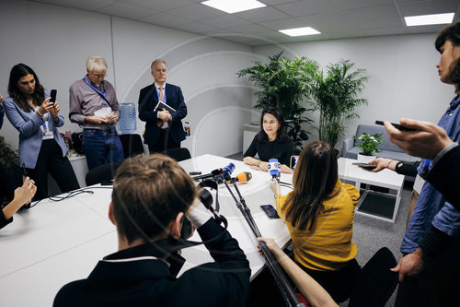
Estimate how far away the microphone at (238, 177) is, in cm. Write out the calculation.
Edge pixels: (227, 180), (251, 178)
Real span across the view ≈ 18.4 cm
Span in pixels = √((251 - 227)² + (180 - 178)²) = 24 px
Focal length ≈ 240 px
Depth = focal length · real span / span in pixels = 240 · 18.4 / 24 = 184.0 cm
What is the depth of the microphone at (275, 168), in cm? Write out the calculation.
Edge pixels: (274, 158), (274, 179)
Real span across the view ≈ 15.3 cm
Span in pixels = 179 - 158 = 21 px
Depth = focal length · real span / span in pixels = 240 · 15.3 / 21 = 174.9 cm
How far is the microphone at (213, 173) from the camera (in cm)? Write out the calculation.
Edge pixels: (195, 180), (235, 166)
Real span across the view ≈ 31.1 cm
Span in pixels = √((235 - 195)² + (180 - 166)²) = 42 px
Depth = focal length · real span / span in pixels = 240 · 31.1 / 42 = 177.7 cm
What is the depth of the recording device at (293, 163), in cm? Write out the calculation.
Edge pixels: (296, 155), (292, 169)
Real span across the view ≈ 13.3 cm
Span in pixels = √((296 - 292)² + (169 - 155)²) = 15 px
Depth = focal length · real span / span in pixels = 240 · 13.3 / 15 = 212.8 cm
